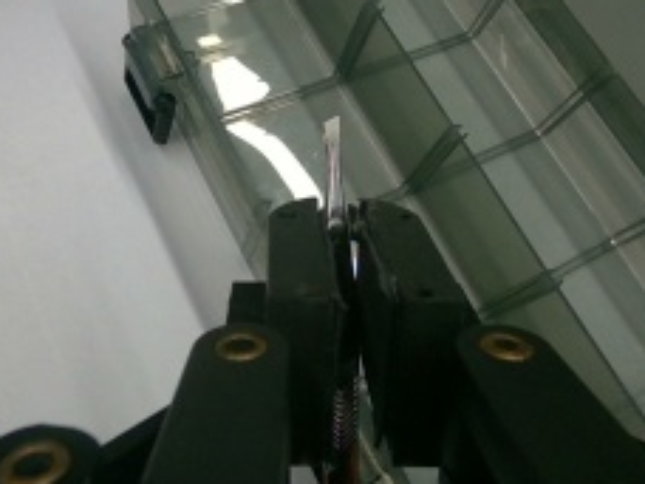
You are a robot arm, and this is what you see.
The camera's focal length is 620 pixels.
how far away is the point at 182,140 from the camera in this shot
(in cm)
20.1 cm

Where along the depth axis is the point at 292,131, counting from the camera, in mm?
212 mm

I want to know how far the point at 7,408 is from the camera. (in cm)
16.2 cm

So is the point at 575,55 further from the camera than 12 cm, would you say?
yes

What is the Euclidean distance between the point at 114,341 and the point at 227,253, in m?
0.043 m

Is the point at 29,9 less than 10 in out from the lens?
yes

